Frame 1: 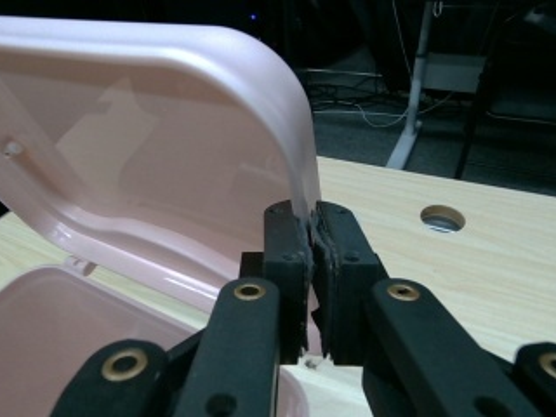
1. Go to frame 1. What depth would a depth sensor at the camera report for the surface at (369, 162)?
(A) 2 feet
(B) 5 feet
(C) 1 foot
(B)
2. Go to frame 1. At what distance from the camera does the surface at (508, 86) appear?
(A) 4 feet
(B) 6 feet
(A)
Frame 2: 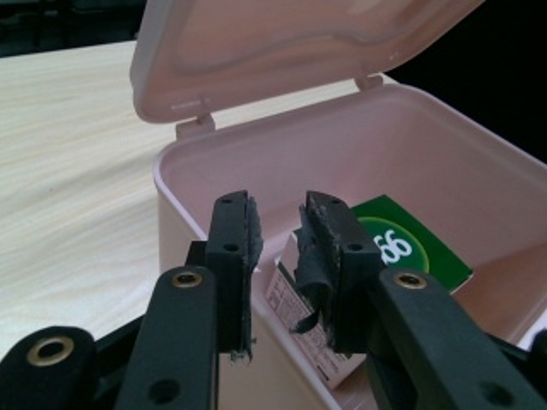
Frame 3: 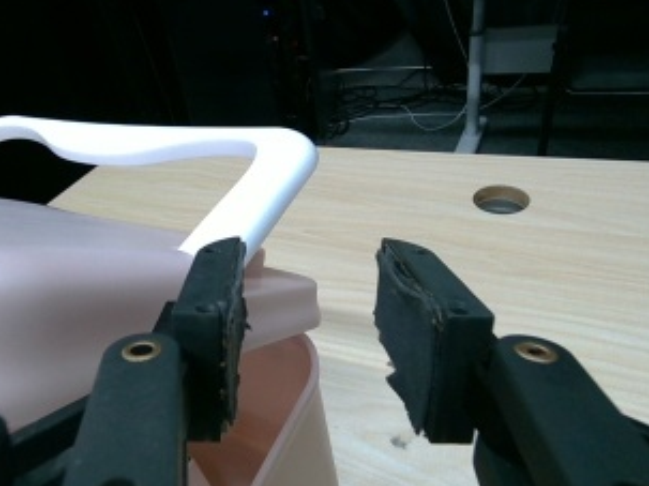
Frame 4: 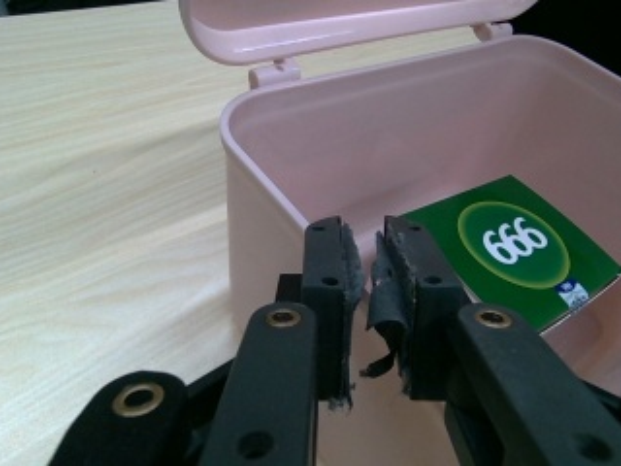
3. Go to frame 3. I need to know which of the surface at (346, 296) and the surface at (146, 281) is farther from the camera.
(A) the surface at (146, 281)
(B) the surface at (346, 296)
(B)
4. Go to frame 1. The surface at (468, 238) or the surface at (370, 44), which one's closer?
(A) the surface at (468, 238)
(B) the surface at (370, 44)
(A)
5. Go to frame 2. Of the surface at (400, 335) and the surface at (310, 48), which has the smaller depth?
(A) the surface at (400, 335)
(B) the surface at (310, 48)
(A)
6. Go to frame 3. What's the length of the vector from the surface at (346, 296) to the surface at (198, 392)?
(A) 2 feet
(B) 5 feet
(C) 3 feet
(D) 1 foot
(D)
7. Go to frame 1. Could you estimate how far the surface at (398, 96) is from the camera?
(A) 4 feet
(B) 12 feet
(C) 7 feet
(C)
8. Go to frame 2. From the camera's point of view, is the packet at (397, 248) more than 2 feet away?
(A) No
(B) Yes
(A)
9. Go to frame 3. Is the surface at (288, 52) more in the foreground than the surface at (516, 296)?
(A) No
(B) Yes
(A)
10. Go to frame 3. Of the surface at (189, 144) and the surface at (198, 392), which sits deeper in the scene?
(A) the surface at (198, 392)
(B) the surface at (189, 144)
(B)
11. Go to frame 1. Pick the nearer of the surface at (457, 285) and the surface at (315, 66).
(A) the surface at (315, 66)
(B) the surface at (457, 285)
(B)
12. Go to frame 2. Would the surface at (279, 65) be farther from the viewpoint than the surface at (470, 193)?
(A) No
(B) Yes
(A)
